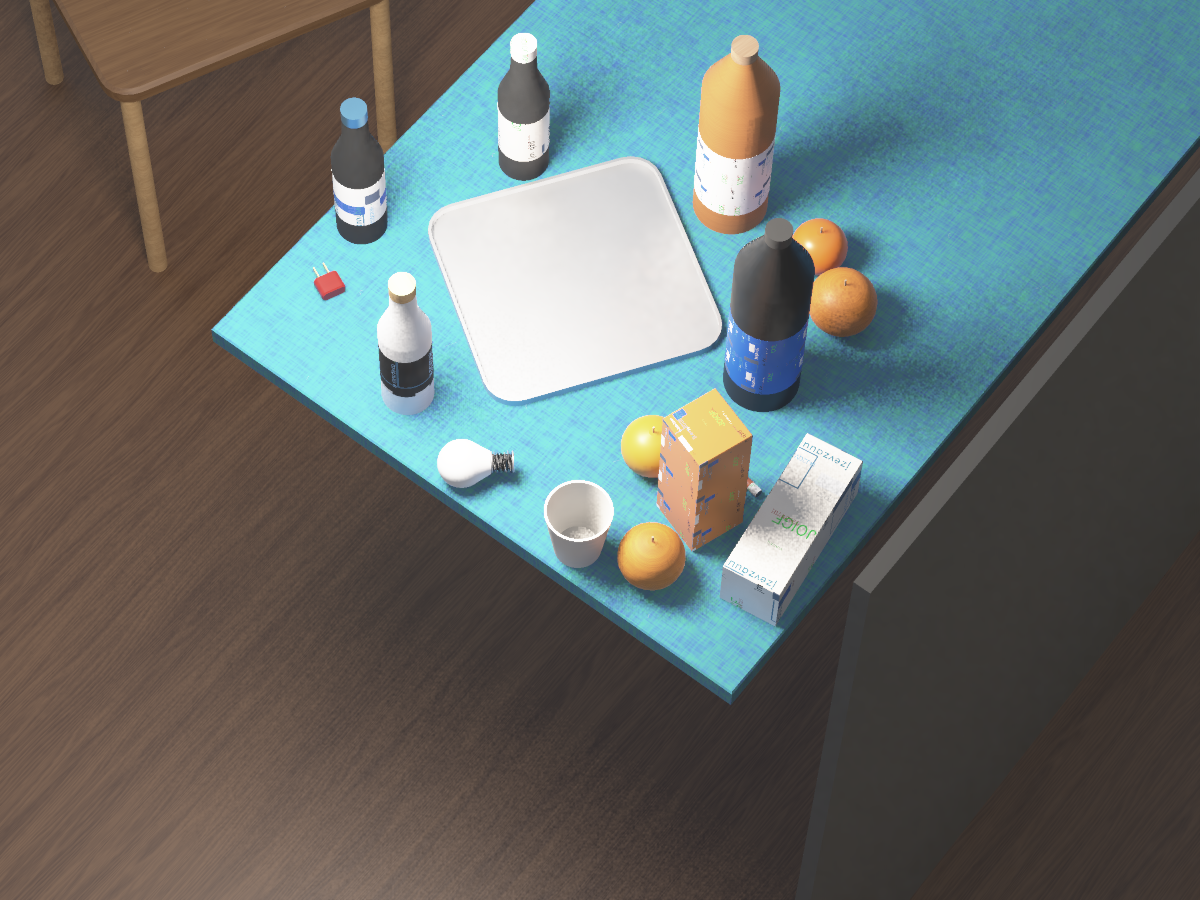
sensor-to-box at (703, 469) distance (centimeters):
365
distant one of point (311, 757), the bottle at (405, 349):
point (311, 757)
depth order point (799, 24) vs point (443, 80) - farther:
point (443, 80)
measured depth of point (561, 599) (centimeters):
482
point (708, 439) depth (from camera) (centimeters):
365
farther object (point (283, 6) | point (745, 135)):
point (283, 6)
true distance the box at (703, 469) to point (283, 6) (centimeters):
138
